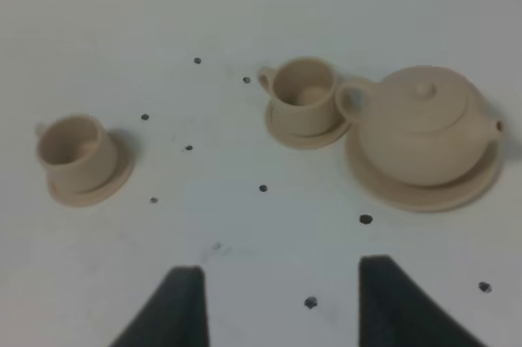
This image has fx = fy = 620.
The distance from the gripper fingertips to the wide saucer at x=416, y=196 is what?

333 mm

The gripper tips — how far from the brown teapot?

301 mm

